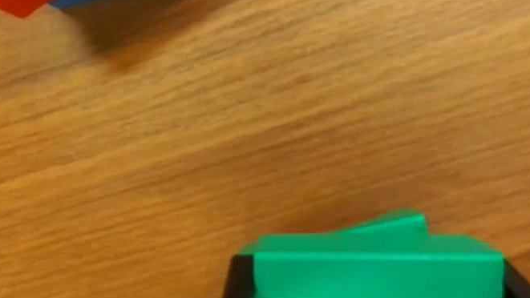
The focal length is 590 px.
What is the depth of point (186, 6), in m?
0.21
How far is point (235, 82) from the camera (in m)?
0.21
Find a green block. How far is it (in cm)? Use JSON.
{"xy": [379, 295], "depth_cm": 14.8}
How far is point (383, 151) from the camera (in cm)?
20.6
